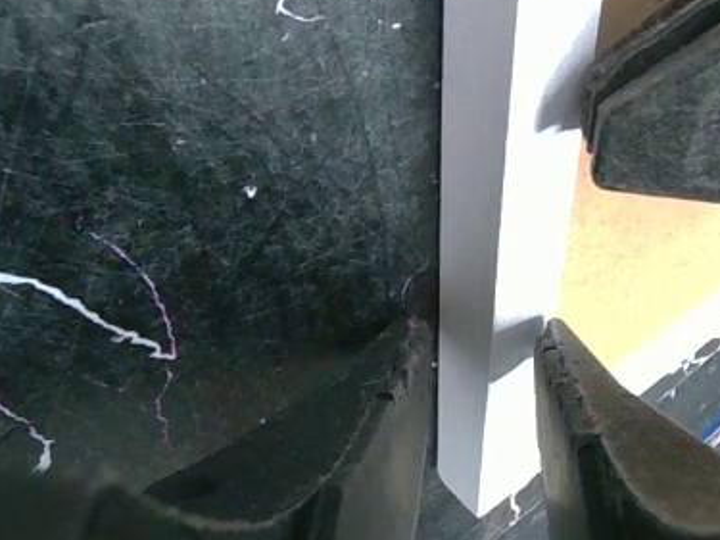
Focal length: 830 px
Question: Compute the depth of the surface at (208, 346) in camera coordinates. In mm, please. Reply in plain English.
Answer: From the lens, the surface at (208, 346) is about 123mm away.

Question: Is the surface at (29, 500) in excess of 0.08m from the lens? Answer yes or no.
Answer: No.

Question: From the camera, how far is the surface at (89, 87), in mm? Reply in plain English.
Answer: Relative to the camera, the surface at (89, 87) sits at a depth of 89mm.

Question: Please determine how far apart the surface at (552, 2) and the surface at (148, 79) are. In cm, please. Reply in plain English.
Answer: Measured in 3D, the distance from the surface at (552, 2) to the surface at (148, 79) is 4.8cm.

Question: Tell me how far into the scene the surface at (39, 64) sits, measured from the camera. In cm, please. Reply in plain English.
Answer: From where the picture was taken, the surface at (39, 64) is about 8.5cm away.

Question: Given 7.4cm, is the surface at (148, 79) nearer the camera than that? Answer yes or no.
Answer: No.

